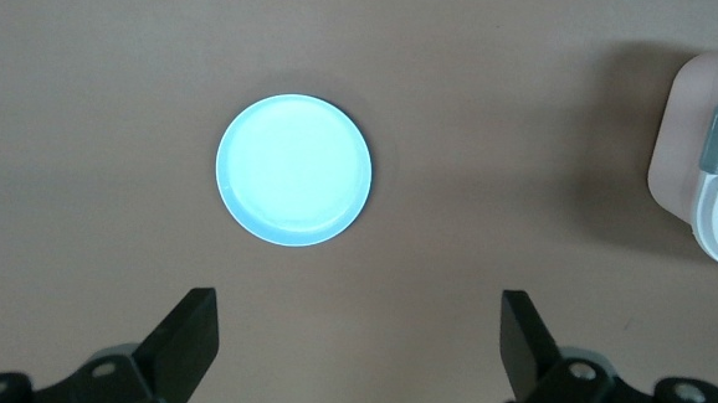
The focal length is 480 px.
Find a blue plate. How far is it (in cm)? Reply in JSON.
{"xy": [296, 168], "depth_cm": 58.7}
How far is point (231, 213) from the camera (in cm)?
60.1
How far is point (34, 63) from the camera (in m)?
0.57
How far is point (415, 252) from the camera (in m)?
0.61
